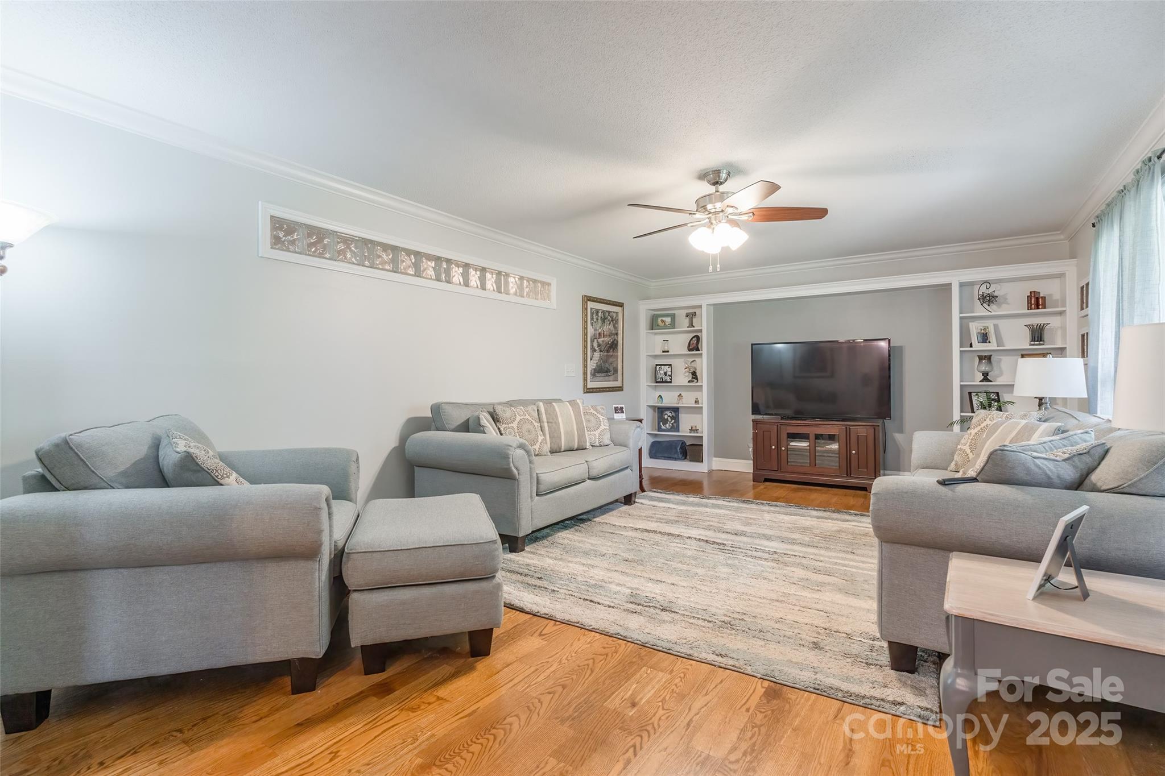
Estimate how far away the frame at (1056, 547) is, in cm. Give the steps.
Edge pixels: (1084, 505), (1084, 600)
True size: about 23.7 cm
Apparent size = 600 - 505 = 95 px
Focal length: about 520 px
Distance from the camera = focal length * true size / apparent size = 520 * 23.7 / 95 = 129.7 cm
